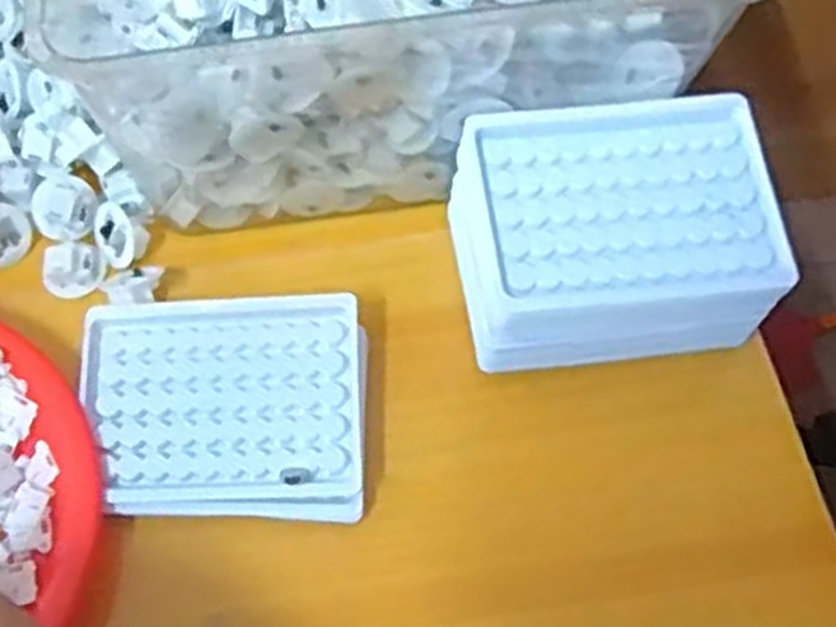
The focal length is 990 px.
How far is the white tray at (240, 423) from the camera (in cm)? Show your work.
Edges: (79, 398), (365, 398)
True size ≈ 13.3 cm
Apparent size = 365 − 79 = 286 px
Depth = focal length × true size ÷ apparent size = 990 × 13.3 ÷ 286 = 46.0 cm
